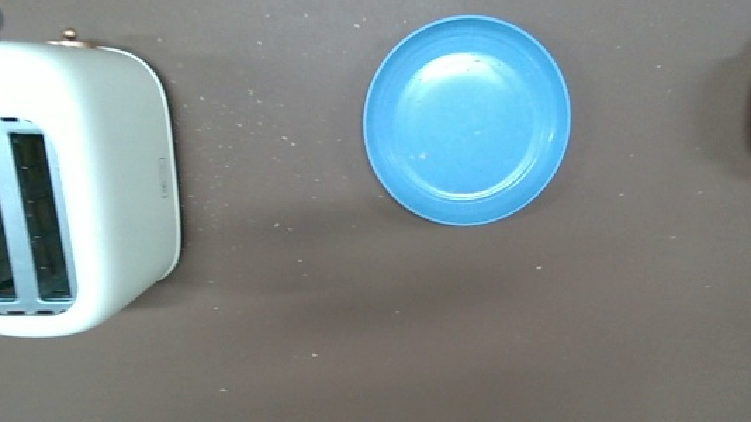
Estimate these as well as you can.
**is the plate at pixel column 469, row 101 thinner than 100 mm across
A) No B) Yes**
A

**Estimate depth: the plate at pixel column 469, row 101.
A) 892 mm B) 318 mm C) 533 mm D) 1495 mm**
C

